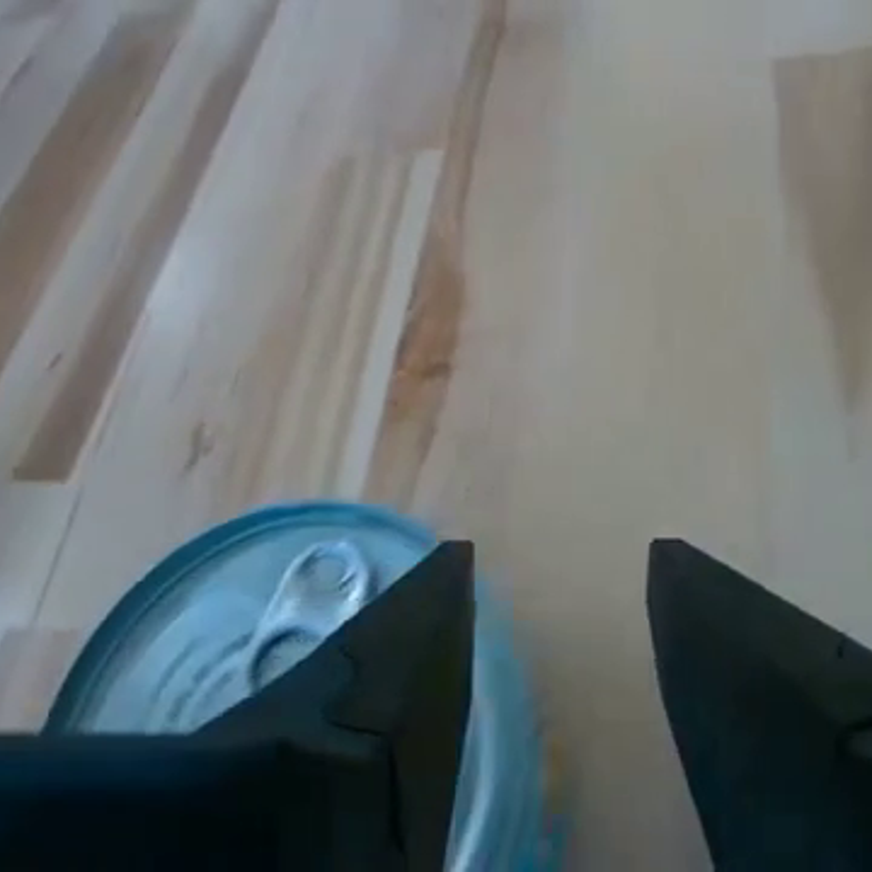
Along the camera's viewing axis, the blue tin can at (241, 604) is 151 mm out.
